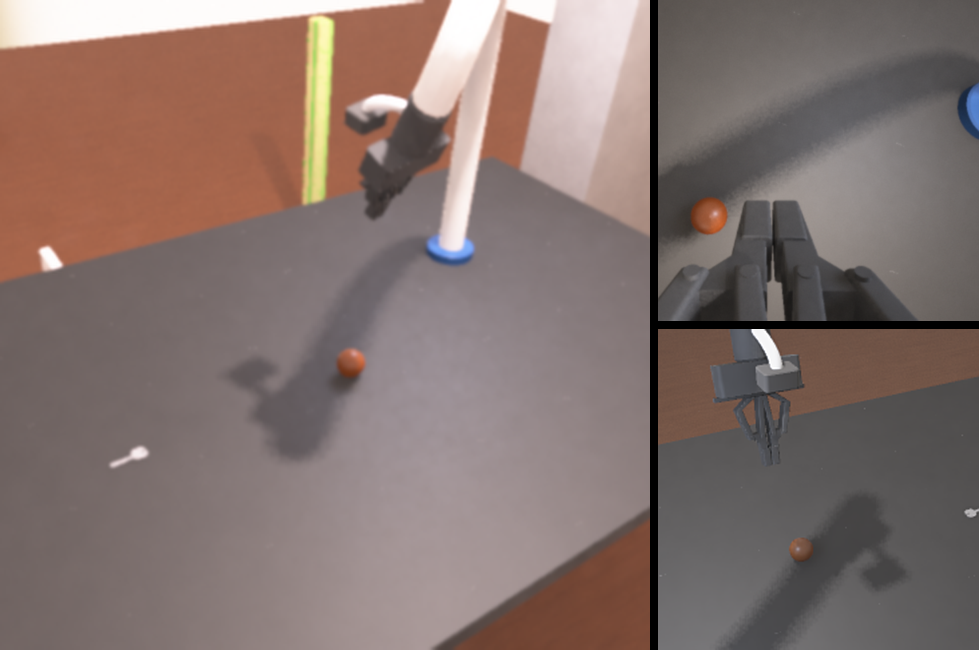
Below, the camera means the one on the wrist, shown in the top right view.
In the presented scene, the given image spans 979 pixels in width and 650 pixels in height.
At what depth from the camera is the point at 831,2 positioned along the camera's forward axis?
0.44 metres

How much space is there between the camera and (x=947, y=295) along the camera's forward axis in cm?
44.0

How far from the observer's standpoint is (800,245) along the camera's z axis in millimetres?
95

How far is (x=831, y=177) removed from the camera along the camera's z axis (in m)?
0.41

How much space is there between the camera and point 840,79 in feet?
1.41

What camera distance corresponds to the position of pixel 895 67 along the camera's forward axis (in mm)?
461
